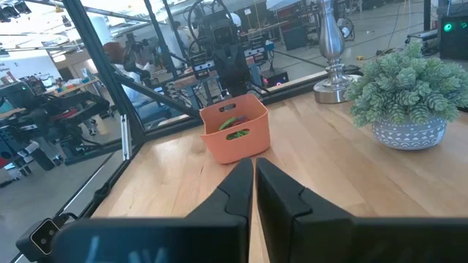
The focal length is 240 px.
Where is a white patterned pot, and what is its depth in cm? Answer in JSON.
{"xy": [408, 136], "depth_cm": 33.3}
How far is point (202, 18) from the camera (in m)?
0.58
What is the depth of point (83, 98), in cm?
98.7
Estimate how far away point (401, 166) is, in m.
0.33
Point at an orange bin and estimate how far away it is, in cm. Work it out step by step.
Location: (247, 145)
Opposite edges: (202, 140), (268, 118)
Apparent span = √((268 − 202)² + (140 − 118)²) = 70 px
True span ≈ 13.0 cm
Depth = focal length × true span / apparent span = 240 × 13.0 / 70 = 44.6 cm
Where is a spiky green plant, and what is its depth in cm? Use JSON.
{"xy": [413, 87], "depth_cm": 30.0}
